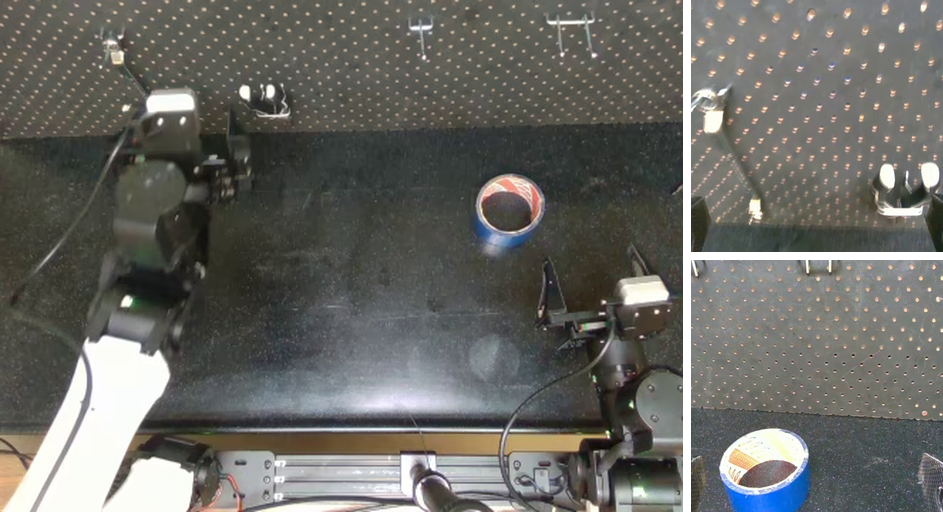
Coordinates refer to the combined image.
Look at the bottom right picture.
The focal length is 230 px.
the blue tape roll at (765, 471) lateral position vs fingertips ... 6.0 cm to the left
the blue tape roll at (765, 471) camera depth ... 28.2 cm
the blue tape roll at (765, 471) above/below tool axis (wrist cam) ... 15.0 cm down
